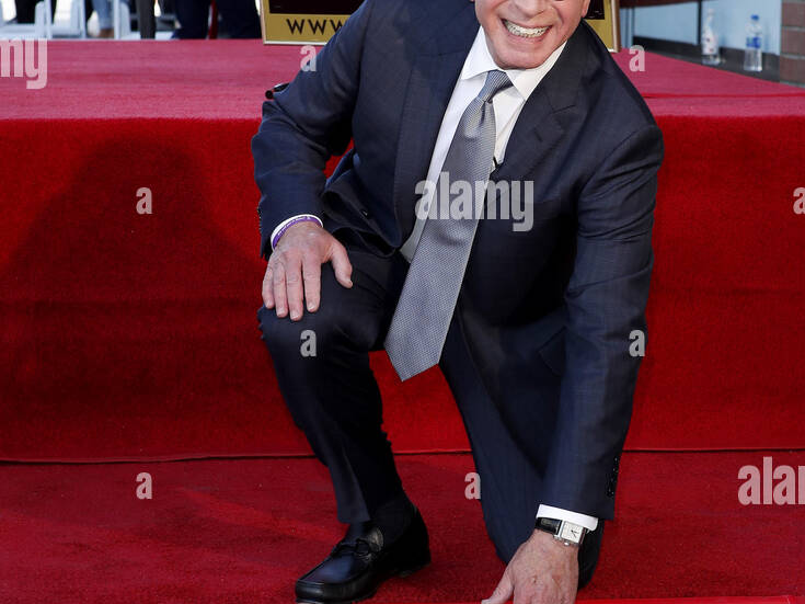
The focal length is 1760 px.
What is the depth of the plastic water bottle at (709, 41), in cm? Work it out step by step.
Opposite edges: (708, 9), (712, 66)
Actual size ≈ 25.0 cm
Size in the image = sqrt((712 - 708)^2 + (66 - 9)^2) = 57 px
Distance = focal length * actual size / size in the image = 1760 * 25.0 / 57 = 771.9 cm
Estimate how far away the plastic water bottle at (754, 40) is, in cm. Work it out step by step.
Opposite edges: (753, 13), (753, 73)
Actual size ≈ 23.7 cm
Size in the image = 73 - 13 = 60 px
Distance = focal length * actual size / size in the image = 1760 * 23.7 / 60 = 695.2 cm
